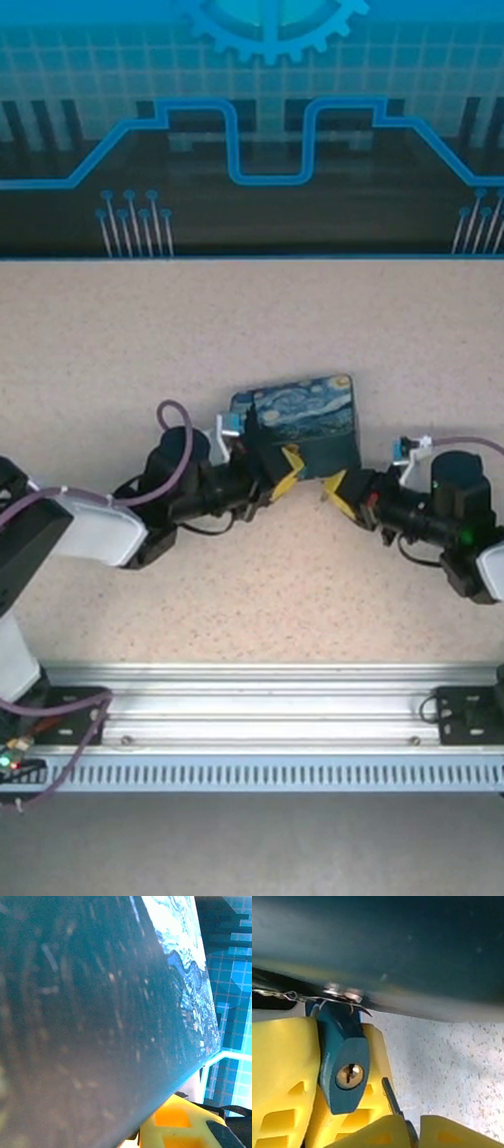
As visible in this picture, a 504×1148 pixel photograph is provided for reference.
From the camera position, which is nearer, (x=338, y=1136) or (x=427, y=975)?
(x=427, y=975)

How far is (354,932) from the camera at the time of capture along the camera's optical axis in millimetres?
54

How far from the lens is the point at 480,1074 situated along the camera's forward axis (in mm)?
269

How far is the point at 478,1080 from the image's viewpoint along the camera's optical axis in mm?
273

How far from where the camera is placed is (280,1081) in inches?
4.93

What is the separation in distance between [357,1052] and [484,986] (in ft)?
0.24

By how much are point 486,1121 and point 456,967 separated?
235mm

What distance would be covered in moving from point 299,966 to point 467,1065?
9.51 inches

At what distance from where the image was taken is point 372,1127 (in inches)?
3.40

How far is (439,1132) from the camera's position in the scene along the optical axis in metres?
0.08

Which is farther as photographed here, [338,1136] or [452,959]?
[338,1136]

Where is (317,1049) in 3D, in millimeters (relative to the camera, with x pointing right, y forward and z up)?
(-18, 127, -8)

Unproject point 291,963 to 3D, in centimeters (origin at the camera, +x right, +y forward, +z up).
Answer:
(-1.3, 6.2, 0.9)

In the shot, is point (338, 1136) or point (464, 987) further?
point (338, 1136)

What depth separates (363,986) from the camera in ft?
0.21

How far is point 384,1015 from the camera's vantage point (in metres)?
0.54

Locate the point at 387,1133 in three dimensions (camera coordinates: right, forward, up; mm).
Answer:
(2, 85, -22)

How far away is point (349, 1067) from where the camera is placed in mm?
127

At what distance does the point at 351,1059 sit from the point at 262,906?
0.248 feet

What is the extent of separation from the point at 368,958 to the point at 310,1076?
0.08m
